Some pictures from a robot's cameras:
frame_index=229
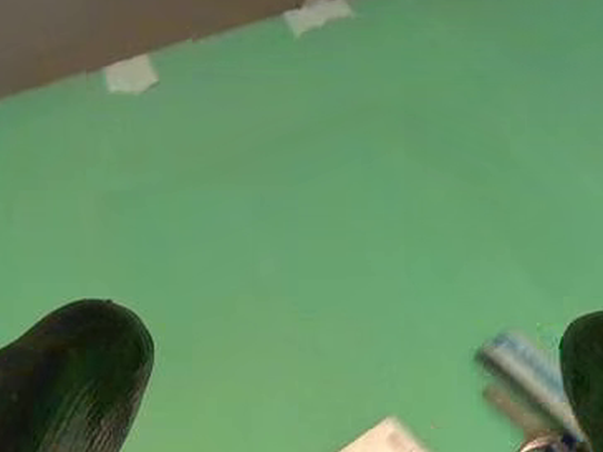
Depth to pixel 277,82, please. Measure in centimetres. The range from the camera to pixel 277,82 is 42.3 cm.
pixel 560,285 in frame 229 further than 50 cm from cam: no
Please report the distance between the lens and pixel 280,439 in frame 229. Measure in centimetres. In camera coordinates, pixel 280,439 in frame 229 has a depth of 24.4 cm.
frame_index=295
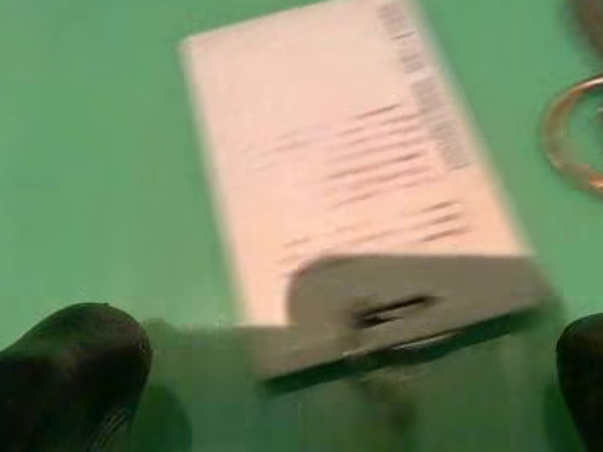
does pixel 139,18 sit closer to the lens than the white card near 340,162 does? no
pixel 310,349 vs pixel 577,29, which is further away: Comparing pixel 577,29 and pixel 310,349, the more distant object is pixel 577,29.
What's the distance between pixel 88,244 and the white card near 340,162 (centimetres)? Measured in 3D, the distance from pixel 88,244 to the white card near 340,162 is 4.9 cm.
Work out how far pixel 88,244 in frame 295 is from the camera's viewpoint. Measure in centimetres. The camera sees pixel 88,244 in frame 295 at a depth of 12.5 cm.
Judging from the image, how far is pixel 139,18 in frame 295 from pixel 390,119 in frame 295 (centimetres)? A straight line from pixel 139,18 in frame 295 to pixel 390,119 in frame 295 would be 5.9 cm long.
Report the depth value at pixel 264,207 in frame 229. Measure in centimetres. Looking through the camera, pixel 264,207 in frame 229 is about 33.8 cm away.
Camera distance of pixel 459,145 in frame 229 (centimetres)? Relative to the camera, pixel 459,145 in frame 229 sits at a depth of 35.1 cm.
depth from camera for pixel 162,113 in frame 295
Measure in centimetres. Judging by eye, pixel 162,113 in frame 295 is 13.3 cm from the camera.
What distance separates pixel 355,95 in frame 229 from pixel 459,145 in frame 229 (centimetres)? As the crow flies, pixel 355,95 in frame 229 to pixel 459,145 in frame 229 is 7.7 cm.
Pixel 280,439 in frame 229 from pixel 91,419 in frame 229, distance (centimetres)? Between pixel 280,439 in frame 229 and pixel 91,419 in frame 229, the distance is 17.3 cm.
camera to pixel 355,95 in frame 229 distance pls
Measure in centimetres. Measured from the camera, pixel 355,95 in frame 229 is 39.8 cm away.
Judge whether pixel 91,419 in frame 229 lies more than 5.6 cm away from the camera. yes
